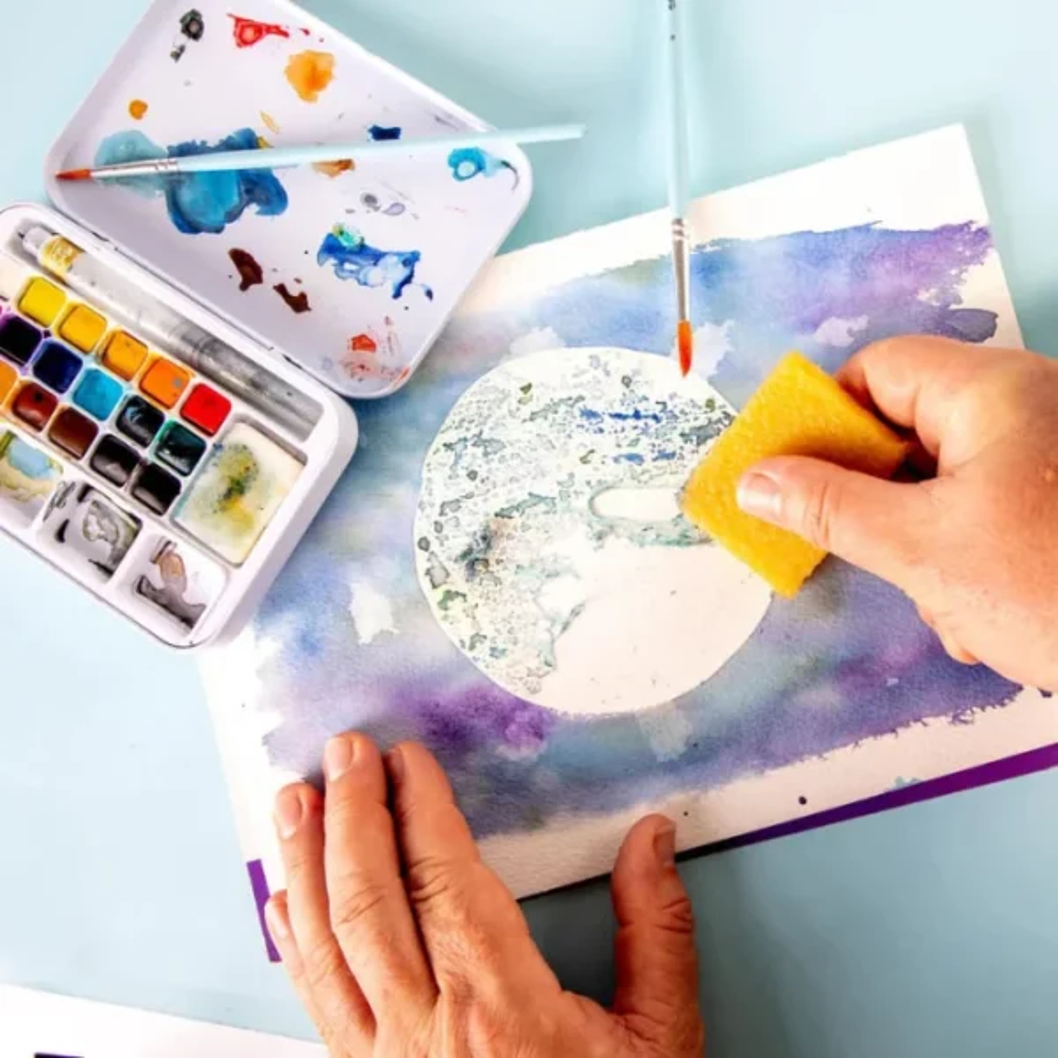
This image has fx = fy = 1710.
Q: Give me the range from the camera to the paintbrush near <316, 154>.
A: ~57.4 centimetres
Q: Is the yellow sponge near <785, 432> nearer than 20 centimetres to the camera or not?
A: Nope
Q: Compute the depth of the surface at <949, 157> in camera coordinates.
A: ~56.7 centimetres
